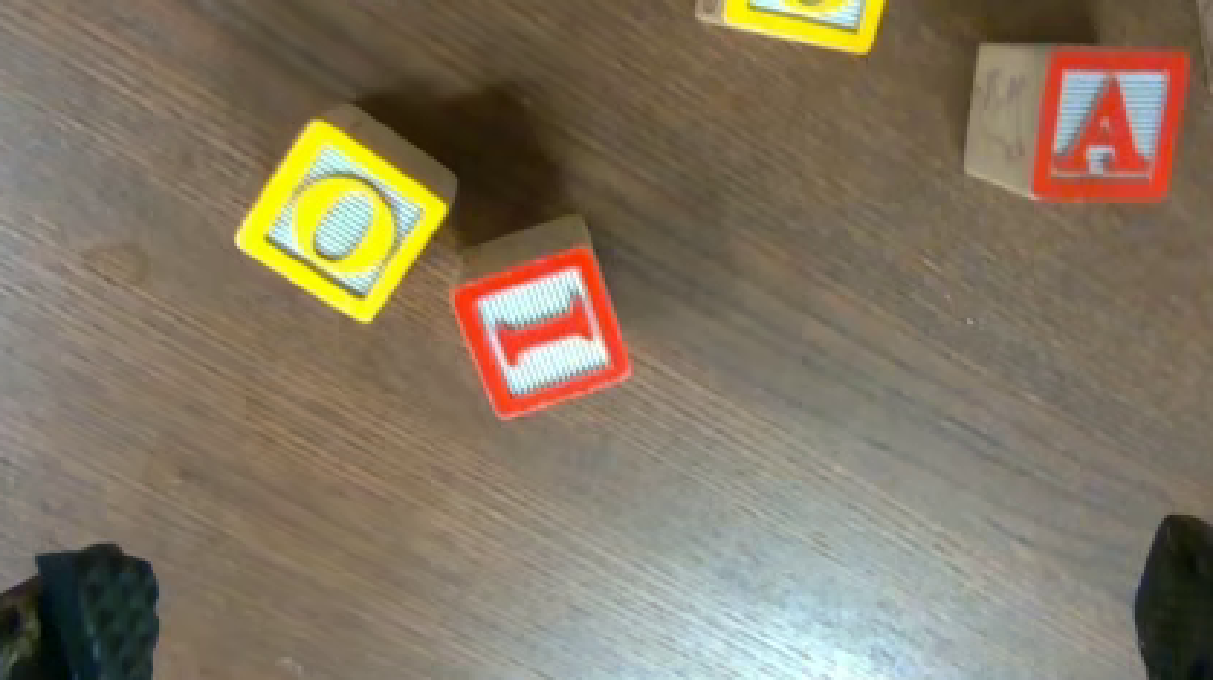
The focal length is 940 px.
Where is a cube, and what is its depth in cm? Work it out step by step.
Pixel: (348, 212)
Edges: (281, 167), (414, 255)
Size in pixels = sqrt((414 - 281)^2 + (255 - 167)^2) = 159 px
Physical size ≈ 3.0 cm
Depth = focal length * physical size / size in pixels = 940 * 3.0 / 159 = 17.7 cm
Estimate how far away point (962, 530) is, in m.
0.245
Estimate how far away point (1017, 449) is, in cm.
24.0
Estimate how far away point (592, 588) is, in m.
0.240
